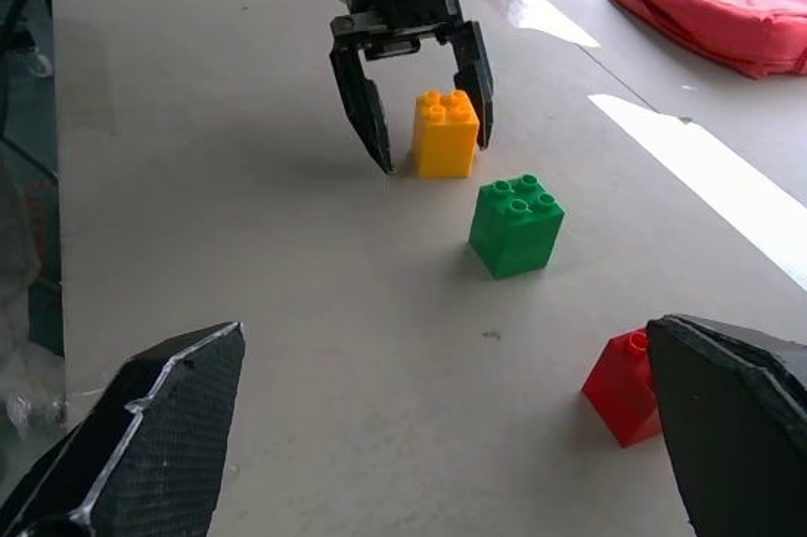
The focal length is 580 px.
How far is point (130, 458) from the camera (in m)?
0.06
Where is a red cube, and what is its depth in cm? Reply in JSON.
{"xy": [624, 388], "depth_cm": 22.1}
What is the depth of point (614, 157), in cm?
36.7
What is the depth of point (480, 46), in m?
0.34
